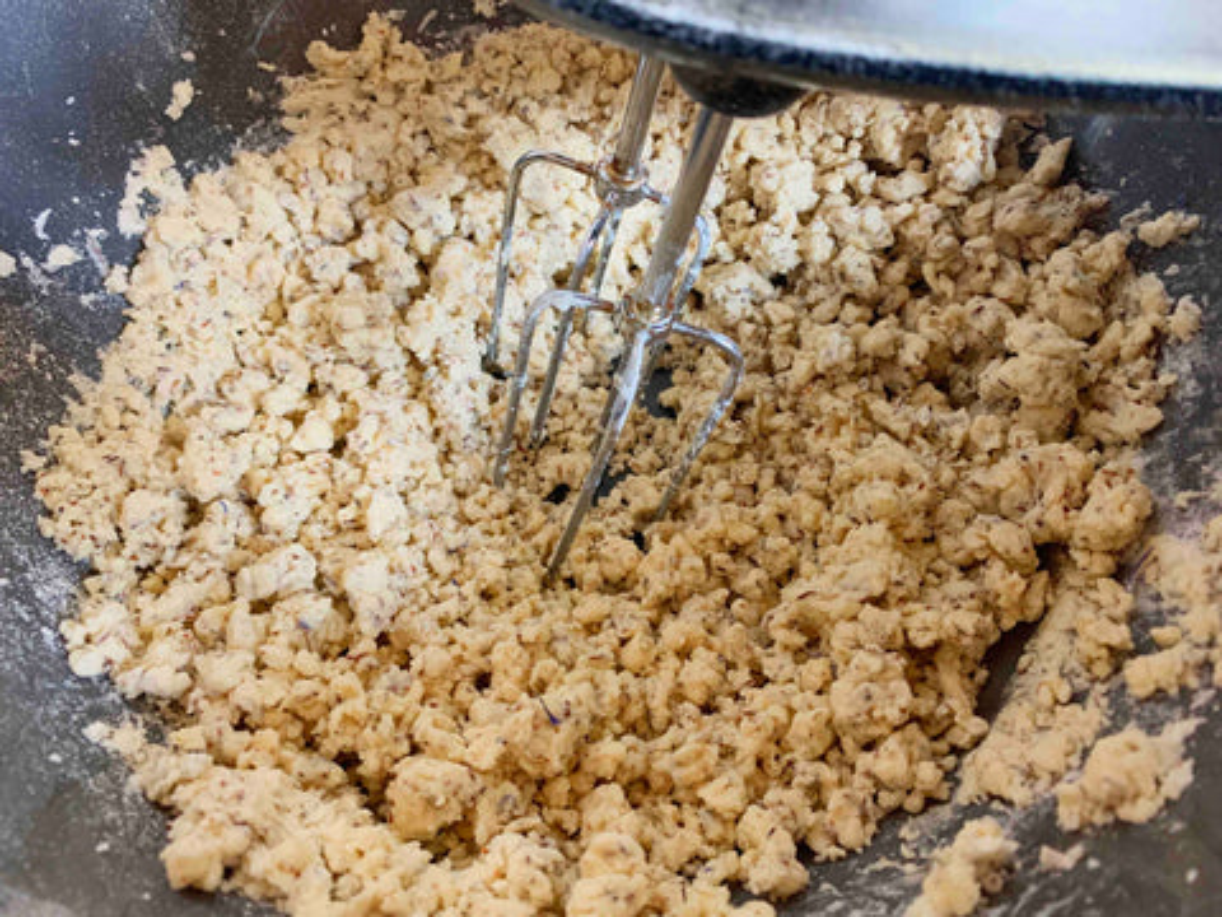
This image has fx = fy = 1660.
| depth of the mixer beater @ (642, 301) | 453 mm |
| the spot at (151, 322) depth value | 506 mm |
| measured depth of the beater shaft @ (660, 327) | 456 mm |
